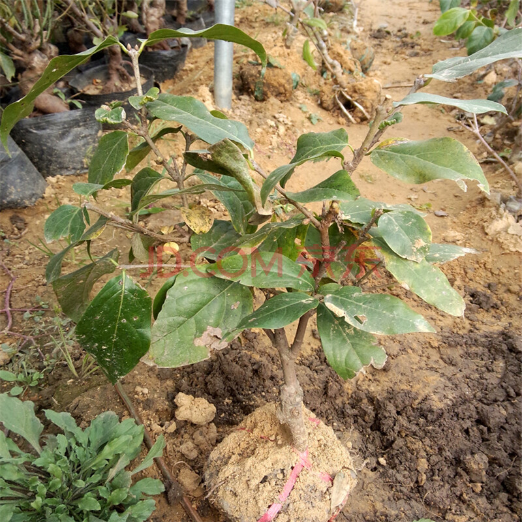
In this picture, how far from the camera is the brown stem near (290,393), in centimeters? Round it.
67 cm
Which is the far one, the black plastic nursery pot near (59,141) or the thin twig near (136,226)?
the black plastic nursery pot
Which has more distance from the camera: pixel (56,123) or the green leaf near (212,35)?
pixel (56,123)
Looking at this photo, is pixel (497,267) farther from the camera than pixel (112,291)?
yes
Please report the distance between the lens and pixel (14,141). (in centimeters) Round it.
128 cm
